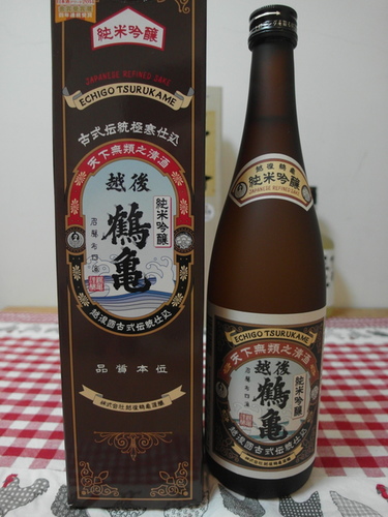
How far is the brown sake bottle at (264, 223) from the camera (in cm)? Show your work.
Opposite edges: (273, 6), (261, 499)
Real span ≈ 33.3 cm
Apparent span = √((273 - 261)² + (499 - 6)²) = 493 px
Focal length ≈ 360 px
Distance from the camera = focal length × real span / apparent span = 360 × 33.3 / 493 = 24.3 cm
